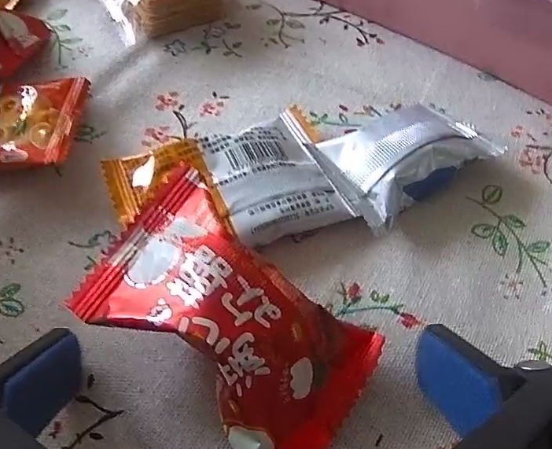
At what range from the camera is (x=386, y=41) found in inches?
9.57

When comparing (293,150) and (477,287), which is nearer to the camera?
(477,287)

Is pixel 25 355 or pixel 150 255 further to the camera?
pixel 150 255

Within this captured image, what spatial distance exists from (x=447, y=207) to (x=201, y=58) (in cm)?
11.4

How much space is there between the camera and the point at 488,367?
4.00 inches

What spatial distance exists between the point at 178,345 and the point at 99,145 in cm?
8.2

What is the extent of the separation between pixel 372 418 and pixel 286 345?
34 millimetres

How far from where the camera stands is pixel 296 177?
184 millimetres

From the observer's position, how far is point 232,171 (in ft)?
0.595

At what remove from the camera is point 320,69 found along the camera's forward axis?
23.0 centimetres

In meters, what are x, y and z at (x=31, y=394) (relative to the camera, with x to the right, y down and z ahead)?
(-0.045, 0.032, 0.099)

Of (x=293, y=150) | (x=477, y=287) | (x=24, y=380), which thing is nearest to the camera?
(x=24, y=380)

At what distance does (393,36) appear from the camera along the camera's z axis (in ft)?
0.805

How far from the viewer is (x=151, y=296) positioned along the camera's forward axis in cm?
14.0

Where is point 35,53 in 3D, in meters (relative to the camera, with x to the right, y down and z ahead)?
(-0.101, -0.071, 0.225)

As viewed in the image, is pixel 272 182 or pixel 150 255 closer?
pixel 150 255

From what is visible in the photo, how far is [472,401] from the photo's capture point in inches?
4.04

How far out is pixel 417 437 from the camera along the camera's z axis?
0.146 meters

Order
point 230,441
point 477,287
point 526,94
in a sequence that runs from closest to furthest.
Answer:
point 230,441
point 477,287
point 526,94

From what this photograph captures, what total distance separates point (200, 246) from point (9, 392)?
0.064 meters

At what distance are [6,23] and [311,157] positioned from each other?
0.134m

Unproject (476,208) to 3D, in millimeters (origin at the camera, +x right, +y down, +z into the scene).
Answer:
(68, -5, 192)

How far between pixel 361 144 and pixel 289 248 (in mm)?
42
